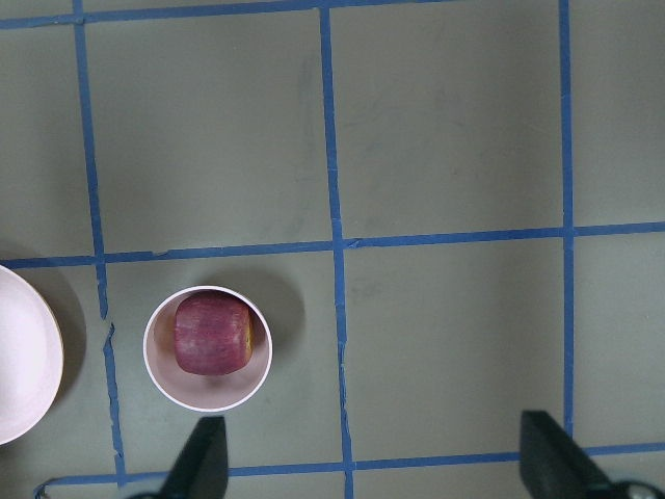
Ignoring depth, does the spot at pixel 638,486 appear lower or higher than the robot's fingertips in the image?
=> lower
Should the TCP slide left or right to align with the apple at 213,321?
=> left
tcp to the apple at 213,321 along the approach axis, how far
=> 29.4 centimeters
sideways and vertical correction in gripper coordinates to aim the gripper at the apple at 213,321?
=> left: 13.0 centimeters; down: 4.0 centimeters
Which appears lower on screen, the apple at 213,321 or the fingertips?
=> the fingertips
